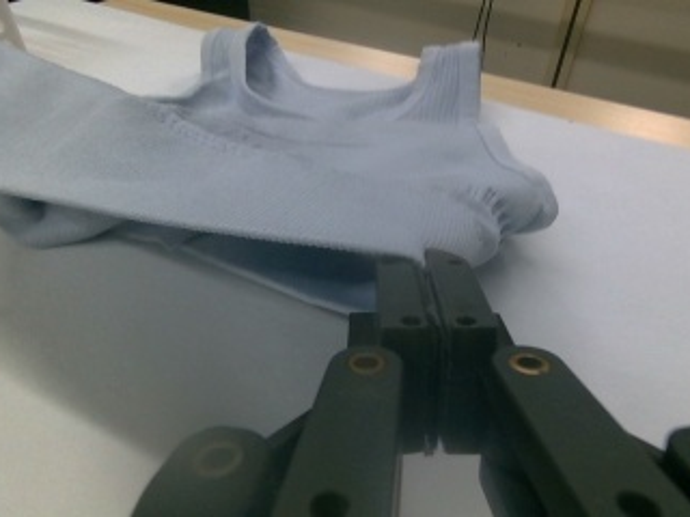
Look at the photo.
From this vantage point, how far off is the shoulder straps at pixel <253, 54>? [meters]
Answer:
0.352 m
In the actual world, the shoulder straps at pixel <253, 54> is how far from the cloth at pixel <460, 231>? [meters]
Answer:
0.252 m
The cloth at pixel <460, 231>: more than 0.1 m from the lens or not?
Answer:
Yes
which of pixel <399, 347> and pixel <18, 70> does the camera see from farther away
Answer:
Pixel <18, 70>
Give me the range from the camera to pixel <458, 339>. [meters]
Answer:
0.079 m
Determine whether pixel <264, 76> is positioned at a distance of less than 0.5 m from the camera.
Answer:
Yes
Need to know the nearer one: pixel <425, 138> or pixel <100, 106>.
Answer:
Pixel <100, 106>
